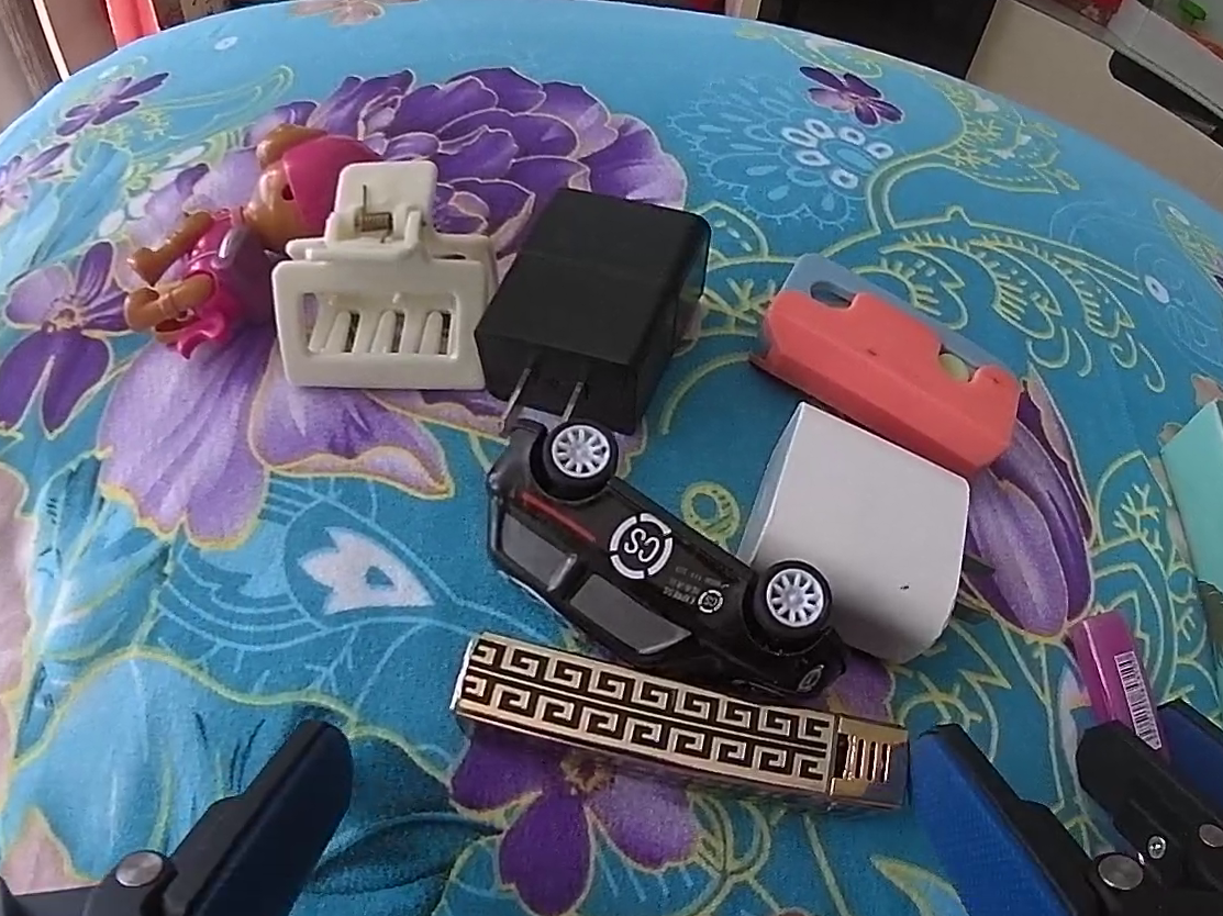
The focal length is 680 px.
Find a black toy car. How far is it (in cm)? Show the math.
Location: (640, 580)
Edges: (494, 464), (824, 684)
Size in pixels = sqrt((824 - 494)**2 + (684 - 464)**2) = 397 px
True size ~ 6.8 cm
Depth = focal length * true size / size in pixels = 680 * 6.8 / 397 = 11.6 cm
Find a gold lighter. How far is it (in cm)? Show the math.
Location: (652, 724)
Edges: (671, 775), (691, 687)
Size in pixels = sqrt((691 - 671)**2 + (775 - 687)**2) = 90 px
True size ~ 1.5 cm
Depth = focal length * true size / size in pixels = 680 * 1.5 / 90 = 11.3 cm
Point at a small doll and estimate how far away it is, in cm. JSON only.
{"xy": [230, 253], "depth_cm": 14.0}
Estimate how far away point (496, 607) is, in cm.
13.2
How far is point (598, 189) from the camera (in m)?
0.194
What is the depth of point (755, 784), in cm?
10.4
